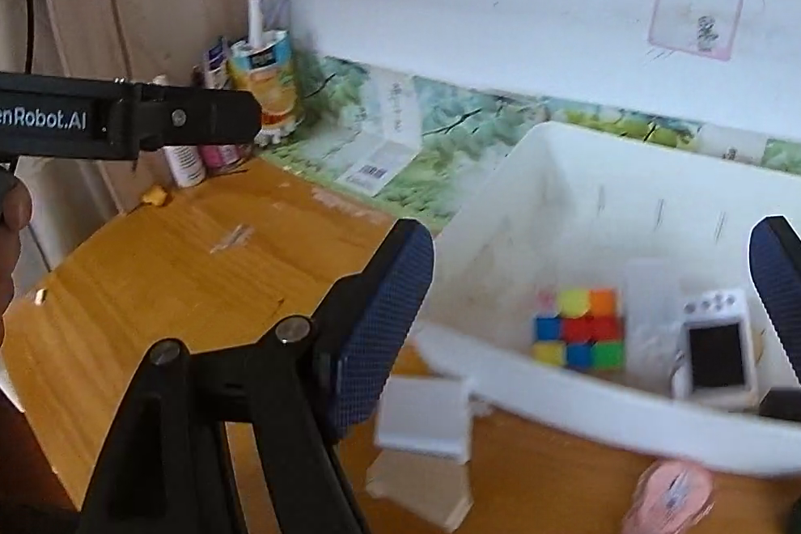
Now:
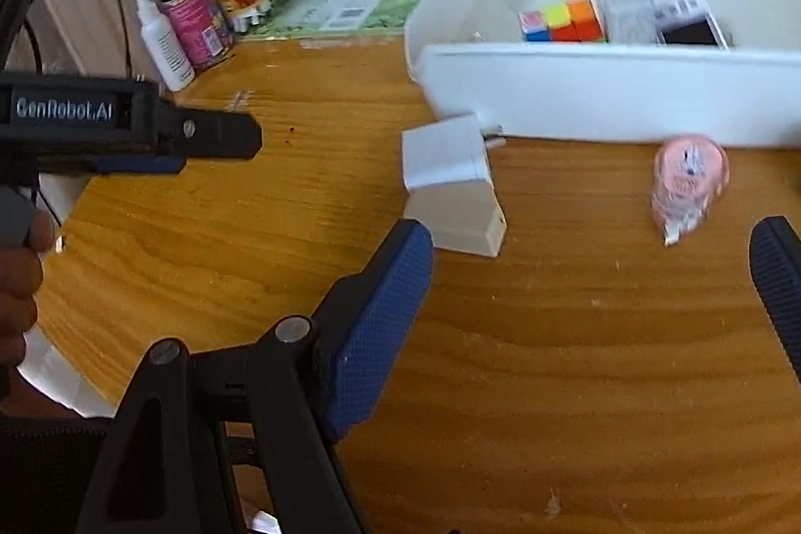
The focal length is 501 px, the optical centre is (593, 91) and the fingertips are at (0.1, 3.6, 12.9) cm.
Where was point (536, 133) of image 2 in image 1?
[527, 412]
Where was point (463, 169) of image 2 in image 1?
[441, 445]
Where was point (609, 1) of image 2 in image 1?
[636, 294]
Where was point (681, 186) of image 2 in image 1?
[655, 519]
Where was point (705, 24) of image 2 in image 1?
[735, 328]
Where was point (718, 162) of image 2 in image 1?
[703, 494]
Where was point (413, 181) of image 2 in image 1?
[385, 439]
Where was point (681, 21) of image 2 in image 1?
[712, 320]
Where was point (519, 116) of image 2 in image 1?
[511, 392]
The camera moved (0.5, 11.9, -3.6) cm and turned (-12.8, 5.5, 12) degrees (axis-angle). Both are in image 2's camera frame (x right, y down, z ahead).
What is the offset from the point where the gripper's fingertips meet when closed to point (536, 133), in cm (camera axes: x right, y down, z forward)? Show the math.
Same point in image 1: (527, 412)
Lens distortion: too large to triangulate
Depth by eye: about 33.7 cm
Right of the camera = (x - centre x) * depth / focal length = (536 - 593) * 33.7 / 501 = -3.8 cm
Down from the camera = (y - centre y) * depth / focal length = (133 - 91) * 33.7 / 501 = 2.8 cm
From the fingertips = (right, down, depth) - fingertips = (-3.8, 2.8, 33.7) - (0.1, 3.6, 12.9) = (-3.9, -0.8, 20.8) cm
Between the fingers? no
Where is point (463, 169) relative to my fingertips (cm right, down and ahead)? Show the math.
Same point in image 1: (441, 445)
Lens distortion: too large to triangulate
Depth by eye: about 29.2 cm
Right of the camera: about -7.8 cm
Down from the camera: about 4.7 cm
From the fingertips = (right, down, depth) - fingertips = (-7.8, 4.7, 29.2) - (0.1, 3.6, 12.9) = (-7.9, 1.1, 16.3) cm
Between the fingers? no
